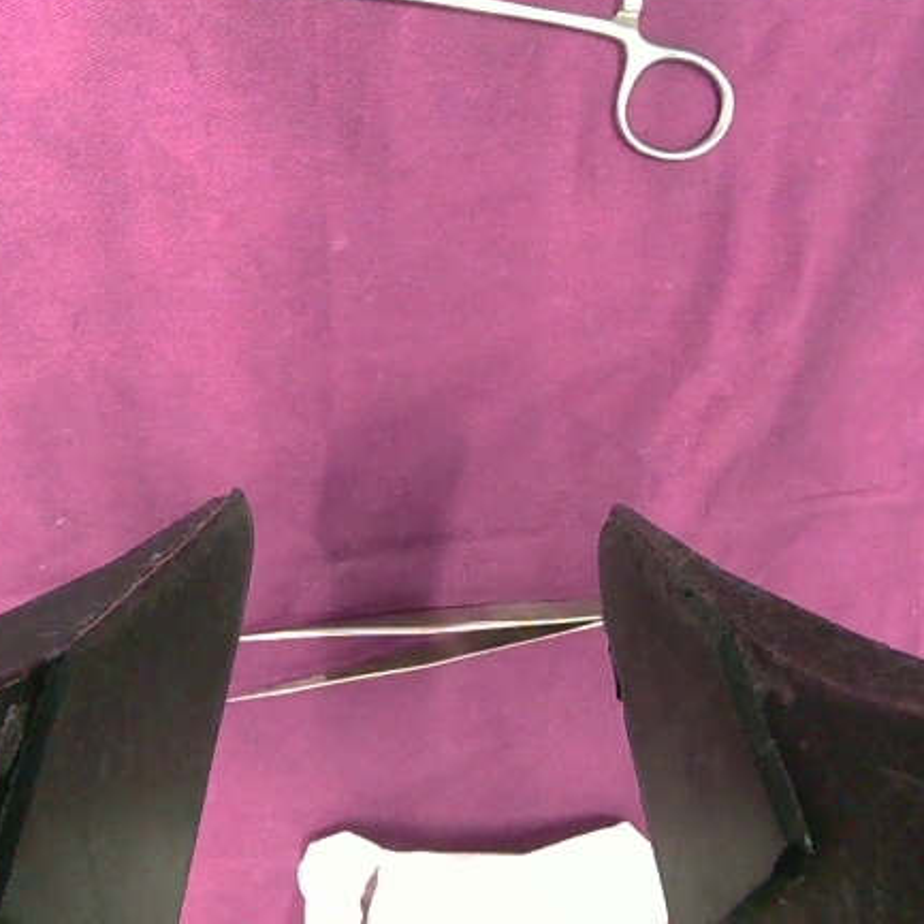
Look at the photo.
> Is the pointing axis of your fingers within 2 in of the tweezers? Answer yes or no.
No.
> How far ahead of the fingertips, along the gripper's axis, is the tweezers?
0.6 in from the fingertips.
